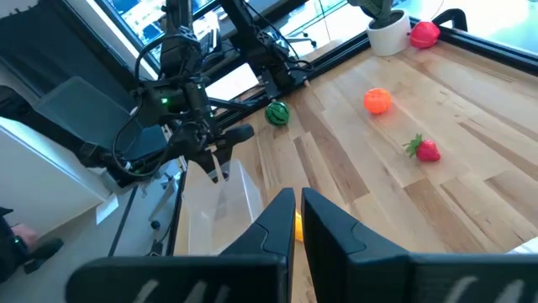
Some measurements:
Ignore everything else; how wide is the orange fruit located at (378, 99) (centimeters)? 5
